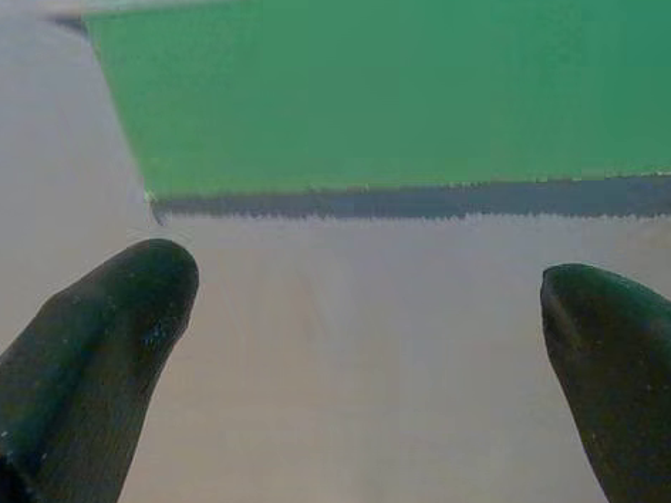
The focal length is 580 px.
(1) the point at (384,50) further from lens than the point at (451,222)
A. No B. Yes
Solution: A
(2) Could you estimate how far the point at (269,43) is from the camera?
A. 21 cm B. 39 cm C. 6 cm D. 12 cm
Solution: A
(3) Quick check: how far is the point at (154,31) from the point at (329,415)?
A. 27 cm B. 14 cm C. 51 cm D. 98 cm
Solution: A
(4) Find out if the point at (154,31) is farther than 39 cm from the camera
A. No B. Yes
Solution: A
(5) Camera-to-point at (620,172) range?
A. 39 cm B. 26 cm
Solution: B
